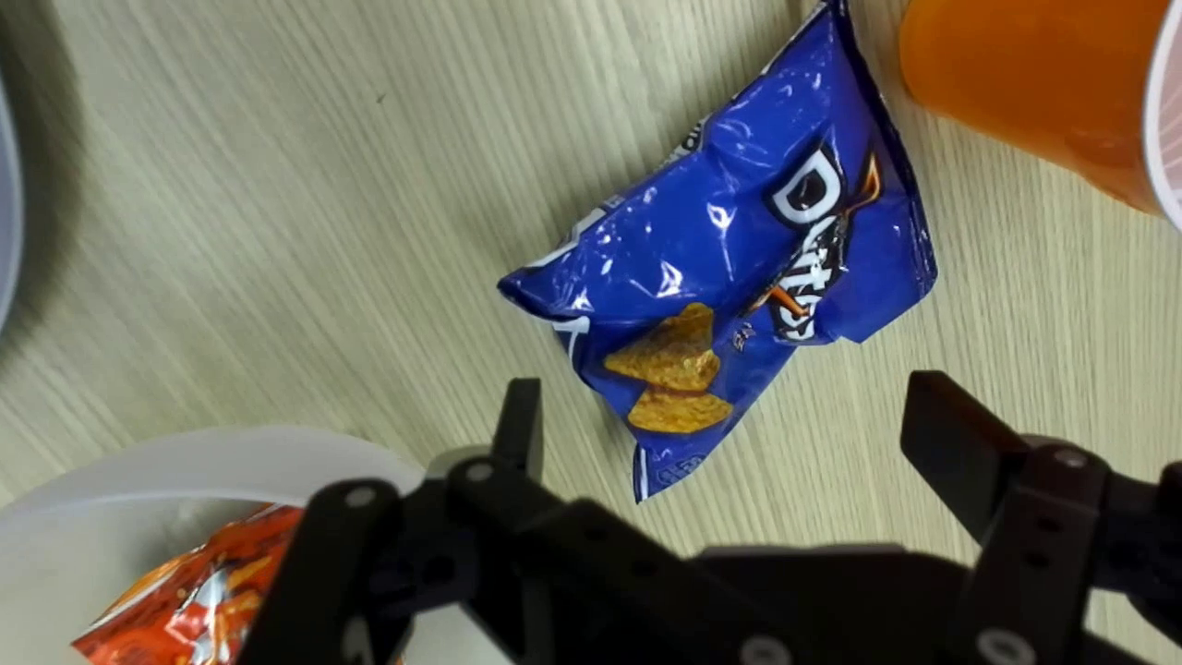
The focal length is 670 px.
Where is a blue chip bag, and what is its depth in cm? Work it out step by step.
Position in the image: (757, 257)
Edge pixels: (577, 372), (896, 132)
Size in pixels = √((896 - 577)² + (372 - 132)²) = 399 px
Actual size ≈ 13.2 cm
Distance from the camera = focal length · actual size / size in pixels = 670 · 13.2 / 399 = 22.2 cm
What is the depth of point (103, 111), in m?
0.21
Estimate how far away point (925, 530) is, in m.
0.34
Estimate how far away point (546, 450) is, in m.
0.28
